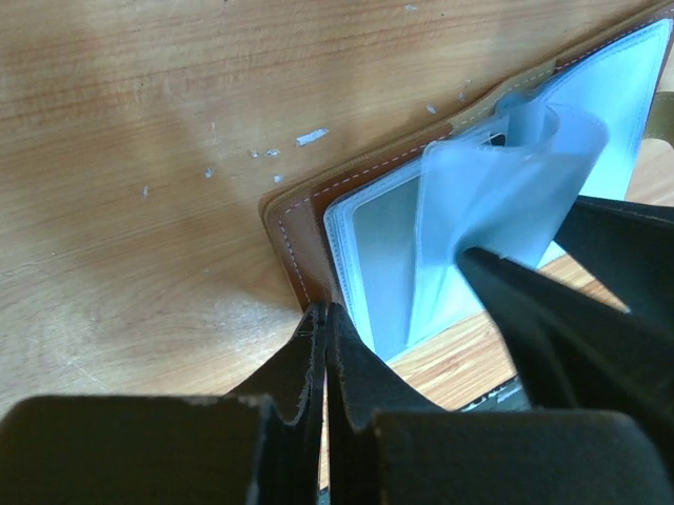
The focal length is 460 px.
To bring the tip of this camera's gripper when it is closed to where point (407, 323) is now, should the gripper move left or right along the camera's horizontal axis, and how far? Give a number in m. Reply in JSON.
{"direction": "right", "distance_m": 0.030}

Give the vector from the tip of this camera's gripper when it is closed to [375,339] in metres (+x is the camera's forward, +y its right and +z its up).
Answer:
(0.020, 0.018, -0.013)

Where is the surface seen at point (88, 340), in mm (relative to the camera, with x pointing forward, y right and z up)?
(114, -63, -22)

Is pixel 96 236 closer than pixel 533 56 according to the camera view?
Yes

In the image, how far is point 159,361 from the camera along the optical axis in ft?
0.428

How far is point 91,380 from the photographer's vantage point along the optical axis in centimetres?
12.1

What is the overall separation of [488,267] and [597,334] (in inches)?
1.53

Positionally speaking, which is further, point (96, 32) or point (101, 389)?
point (101, 389)

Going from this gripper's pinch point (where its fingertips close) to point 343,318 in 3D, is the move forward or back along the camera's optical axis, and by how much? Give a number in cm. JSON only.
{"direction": "back", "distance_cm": 2.3}

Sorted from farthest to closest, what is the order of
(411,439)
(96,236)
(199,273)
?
(199,273) → (96,236) → (411,439)

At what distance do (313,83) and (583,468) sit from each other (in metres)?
0.095

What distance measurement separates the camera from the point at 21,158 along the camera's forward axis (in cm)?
8.3

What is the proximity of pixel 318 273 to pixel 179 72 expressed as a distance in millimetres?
71

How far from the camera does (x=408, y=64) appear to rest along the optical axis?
0.116 m

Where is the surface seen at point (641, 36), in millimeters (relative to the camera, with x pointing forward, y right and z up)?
(148, 99, 70)

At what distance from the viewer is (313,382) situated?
8.4 centimetres

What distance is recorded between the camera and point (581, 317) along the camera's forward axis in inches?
4.63

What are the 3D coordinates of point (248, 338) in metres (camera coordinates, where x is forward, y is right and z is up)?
(0.145, -0.029, -0.027)

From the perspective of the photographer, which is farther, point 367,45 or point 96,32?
point 367,45

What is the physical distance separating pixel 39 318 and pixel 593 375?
0.432ft

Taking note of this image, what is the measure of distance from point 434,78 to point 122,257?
0.302ft

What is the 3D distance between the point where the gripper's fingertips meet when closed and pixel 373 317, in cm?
2.1

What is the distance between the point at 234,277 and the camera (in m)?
0.127

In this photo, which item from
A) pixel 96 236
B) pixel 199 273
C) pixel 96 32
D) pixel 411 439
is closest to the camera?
pixel 411 439

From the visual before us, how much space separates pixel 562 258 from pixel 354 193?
0.517 feet

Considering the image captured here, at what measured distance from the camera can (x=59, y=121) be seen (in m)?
0.083

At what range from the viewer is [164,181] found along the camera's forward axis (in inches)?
3.94
